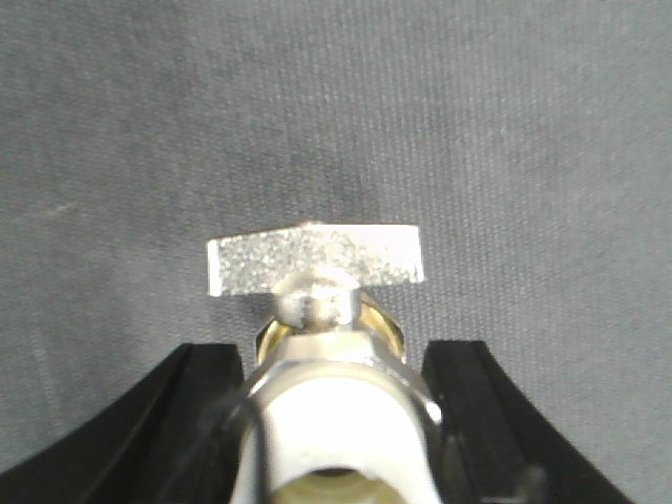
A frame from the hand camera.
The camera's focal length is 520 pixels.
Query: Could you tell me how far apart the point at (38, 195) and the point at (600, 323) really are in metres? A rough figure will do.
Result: My estimate is 0.18 metres.
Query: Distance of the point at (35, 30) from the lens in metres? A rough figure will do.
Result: Roughly 0.15 metres.
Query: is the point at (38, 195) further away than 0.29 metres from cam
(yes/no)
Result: no
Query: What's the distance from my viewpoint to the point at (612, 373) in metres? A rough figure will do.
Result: It's about 0.18 metres away.
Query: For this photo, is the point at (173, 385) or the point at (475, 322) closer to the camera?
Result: The point at (173, 385) is closest.
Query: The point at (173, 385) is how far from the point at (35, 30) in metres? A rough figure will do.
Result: Best guess: 0.11 metres.
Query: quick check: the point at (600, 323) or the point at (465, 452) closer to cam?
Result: Going with the point at (465, 452).
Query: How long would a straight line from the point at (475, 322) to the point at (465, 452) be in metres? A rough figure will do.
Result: That's roughly 0.10 metres.
